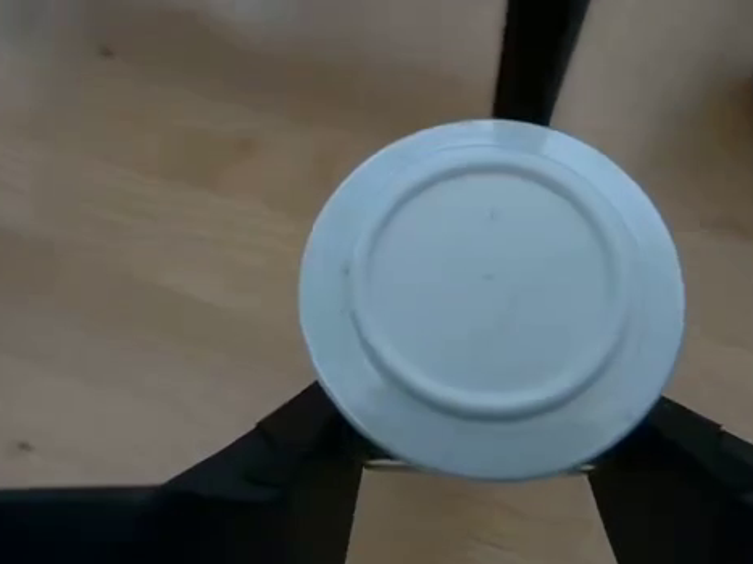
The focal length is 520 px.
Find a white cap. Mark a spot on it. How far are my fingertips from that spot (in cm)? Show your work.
Where the fingertips would meet: at (470, 380), depth ≈ 10.9 cm
White cap: at (492, 290), depth ≈ 6.6 cm
Ahead = object depth - fingertip depth = 6.6 - 10.9 = -4.3 cm
Right of the fingertips ≈ -0.1 cm
Down from the fingertips ≈ -1.9 cm
Distance = sqrt(ahead^2 + right^2 + down^2) = sqrt((-4.3)^2 + (-0.1)^2 + (-1.9)^2) = 4.7 cm
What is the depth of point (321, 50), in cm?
24.2
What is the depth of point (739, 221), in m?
0.210
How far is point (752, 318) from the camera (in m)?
0.197
